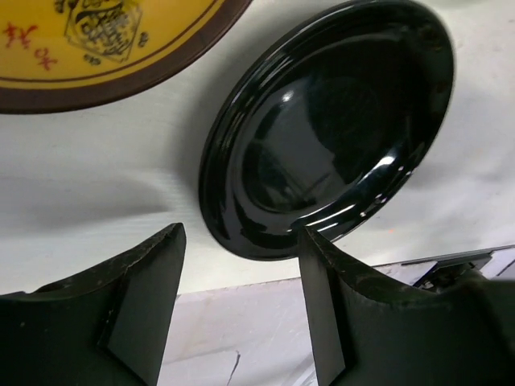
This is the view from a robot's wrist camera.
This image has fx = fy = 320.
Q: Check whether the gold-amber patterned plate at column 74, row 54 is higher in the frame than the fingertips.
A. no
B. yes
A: B
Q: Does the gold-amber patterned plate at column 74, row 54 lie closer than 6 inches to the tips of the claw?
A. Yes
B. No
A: A
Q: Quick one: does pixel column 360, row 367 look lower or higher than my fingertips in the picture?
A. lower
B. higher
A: A
